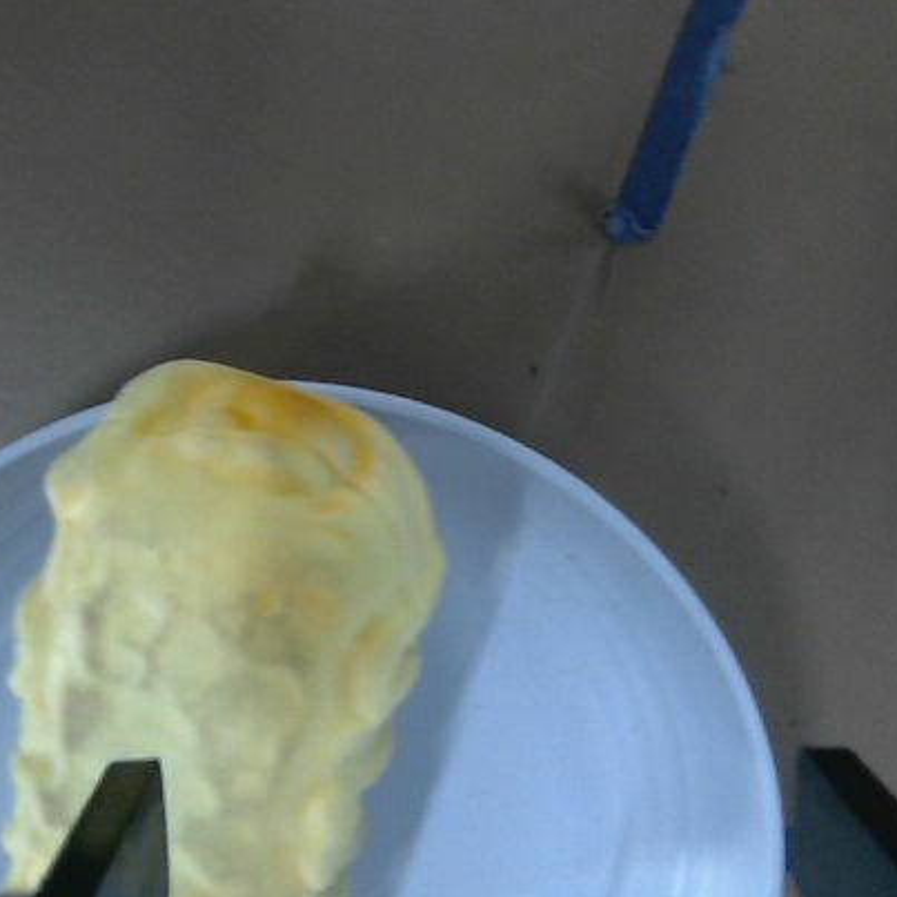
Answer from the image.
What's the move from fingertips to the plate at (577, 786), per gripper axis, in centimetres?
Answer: right by 2.7, then down by 3.1, then forward by 5.9
